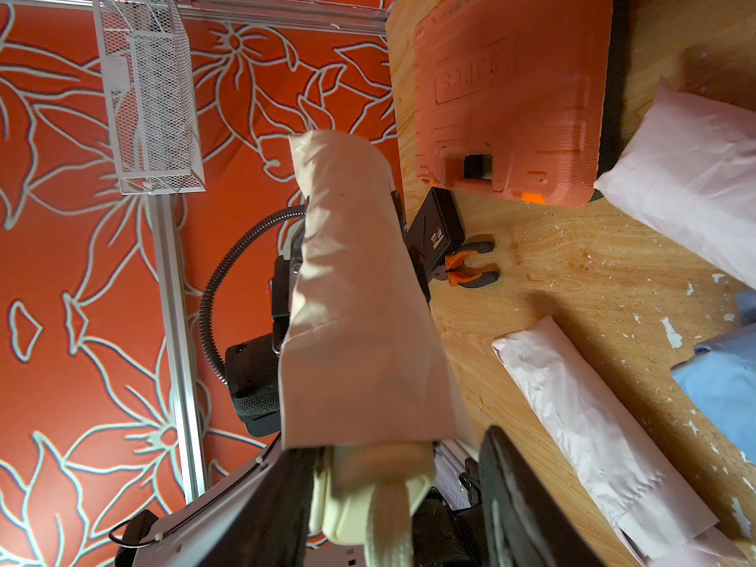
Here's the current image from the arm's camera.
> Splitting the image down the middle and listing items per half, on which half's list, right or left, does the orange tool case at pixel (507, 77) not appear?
Left
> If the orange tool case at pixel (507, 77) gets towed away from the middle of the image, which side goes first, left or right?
Right
